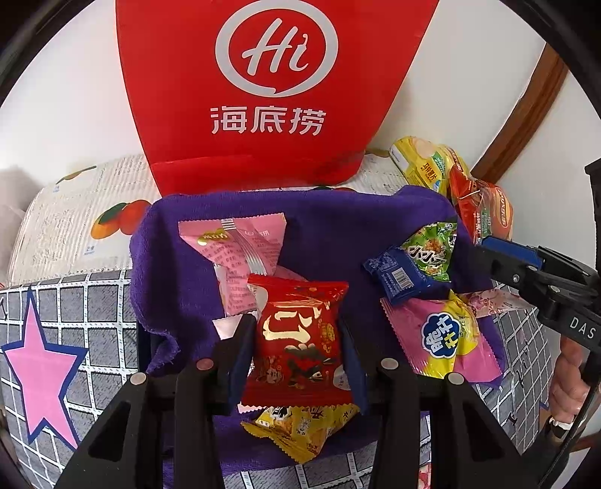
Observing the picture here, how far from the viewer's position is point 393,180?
309mm

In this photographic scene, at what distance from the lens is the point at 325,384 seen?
0.314 ft

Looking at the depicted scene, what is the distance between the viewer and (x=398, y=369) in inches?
2.83

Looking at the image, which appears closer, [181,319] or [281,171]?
[181,319]

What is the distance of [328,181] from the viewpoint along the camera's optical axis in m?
0.256

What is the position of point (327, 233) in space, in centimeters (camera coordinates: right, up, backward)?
(3.0, 2.7, -22.1)

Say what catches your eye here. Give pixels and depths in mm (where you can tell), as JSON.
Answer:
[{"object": "pink star", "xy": [41, 372]}, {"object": "pink packet", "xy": [236, 244], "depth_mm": 139}, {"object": "yellow packet", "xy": [301, 429], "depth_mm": 102}, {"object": "purple towel", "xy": [330, 233], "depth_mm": 222}, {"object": "red paper bag", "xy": [270, 83], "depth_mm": 133}, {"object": "blue packet", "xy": [398, 275], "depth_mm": 191}]

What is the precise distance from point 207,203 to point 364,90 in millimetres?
165

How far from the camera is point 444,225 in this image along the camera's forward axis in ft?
0.623

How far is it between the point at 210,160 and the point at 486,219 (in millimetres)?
360

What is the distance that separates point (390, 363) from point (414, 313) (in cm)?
11.8

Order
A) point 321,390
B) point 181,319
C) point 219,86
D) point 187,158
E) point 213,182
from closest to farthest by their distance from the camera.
point 321,390, point 219,86, point 181,319, point 187,158, point 213,182

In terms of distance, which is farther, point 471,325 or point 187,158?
point 187,158

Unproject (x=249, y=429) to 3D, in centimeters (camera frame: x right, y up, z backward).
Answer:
(-3.1, -11.2, -12.1)

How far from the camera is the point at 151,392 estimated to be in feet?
0.199

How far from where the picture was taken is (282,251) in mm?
205

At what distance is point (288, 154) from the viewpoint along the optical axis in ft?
0.668

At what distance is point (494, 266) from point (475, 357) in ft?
0.263
